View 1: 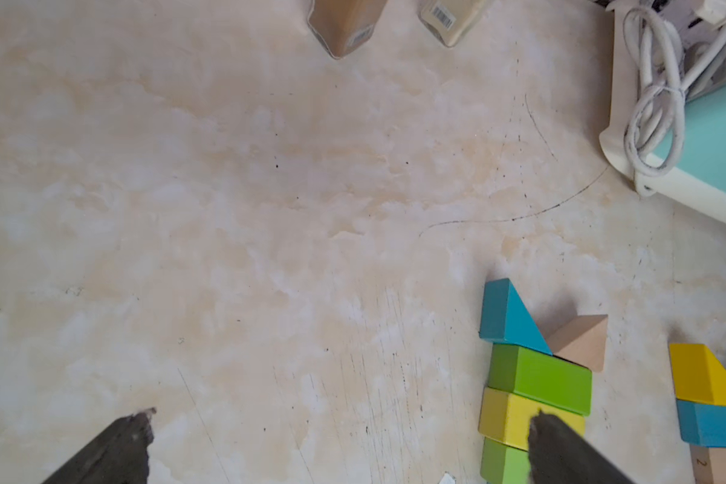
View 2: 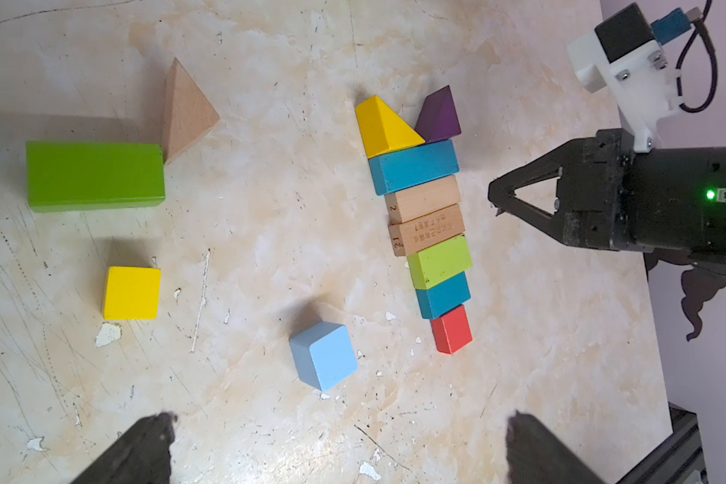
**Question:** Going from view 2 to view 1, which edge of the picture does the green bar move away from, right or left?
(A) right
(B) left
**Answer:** B

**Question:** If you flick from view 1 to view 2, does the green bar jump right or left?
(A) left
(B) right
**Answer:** A

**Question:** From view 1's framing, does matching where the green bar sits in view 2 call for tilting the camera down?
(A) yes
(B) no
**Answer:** A

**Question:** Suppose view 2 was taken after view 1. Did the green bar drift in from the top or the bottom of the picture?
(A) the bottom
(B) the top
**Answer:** A

